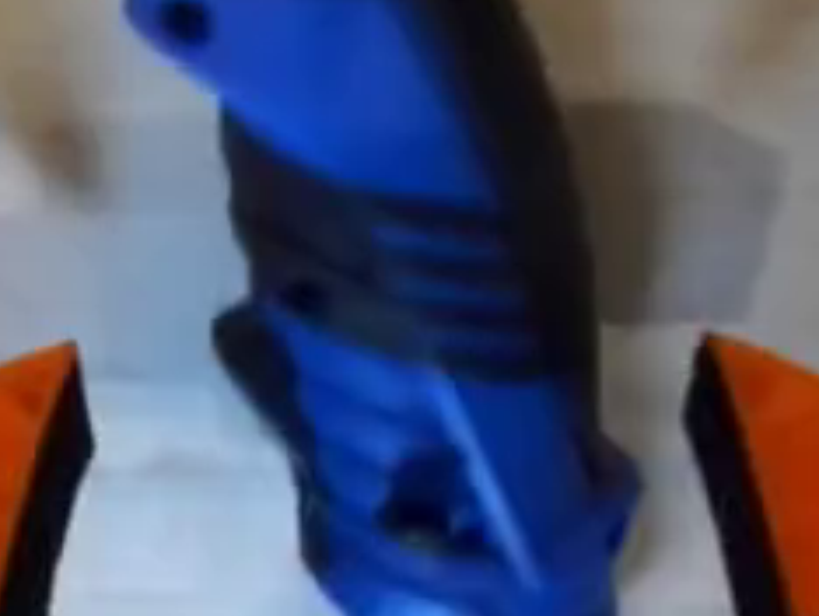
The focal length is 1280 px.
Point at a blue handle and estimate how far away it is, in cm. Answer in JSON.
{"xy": [407, 341], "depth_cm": 17.7}
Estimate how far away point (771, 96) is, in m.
0.21
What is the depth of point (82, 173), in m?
0.21
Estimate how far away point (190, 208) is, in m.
0.21
